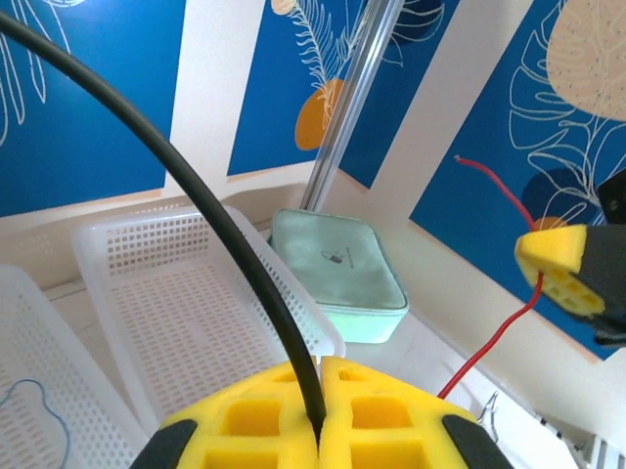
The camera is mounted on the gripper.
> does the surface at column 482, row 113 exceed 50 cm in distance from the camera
Yes.
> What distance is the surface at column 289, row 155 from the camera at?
Approx. 81.1 cm.
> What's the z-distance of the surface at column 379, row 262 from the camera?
Approx. 71.9 cm.
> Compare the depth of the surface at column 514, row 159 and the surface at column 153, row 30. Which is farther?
The surface at column 514, row 159.
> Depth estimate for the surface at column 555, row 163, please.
Approx. 61.6 cm.
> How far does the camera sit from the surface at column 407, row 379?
Approx. 63.8 cm.
